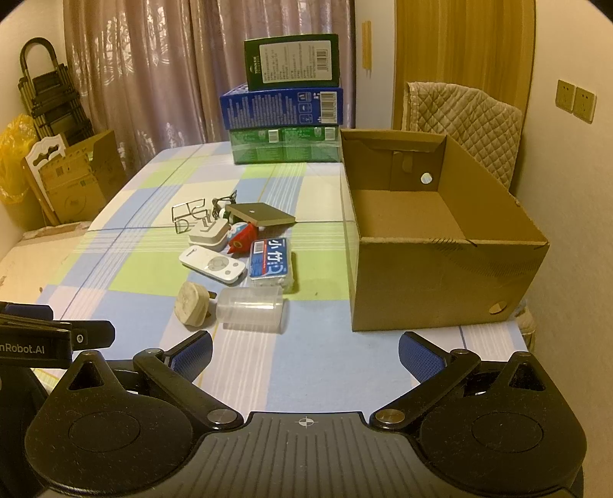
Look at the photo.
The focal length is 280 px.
Where in the image can you see a white remote? Answer in JSON. Answer: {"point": [211, 264]}
how far away is the spot at pixel (x=449, y=336) from the camera in this shot
(Unit: cm) Answer in JSON. Answer: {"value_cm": 30.2}
Depth-wise, which is further back, the spot at pixel (x=186, y=181) or the spot at pixel (x=428, y=348)? Answer in JSON. Answer: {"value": "spot at pixel (x=186, y=181)"}
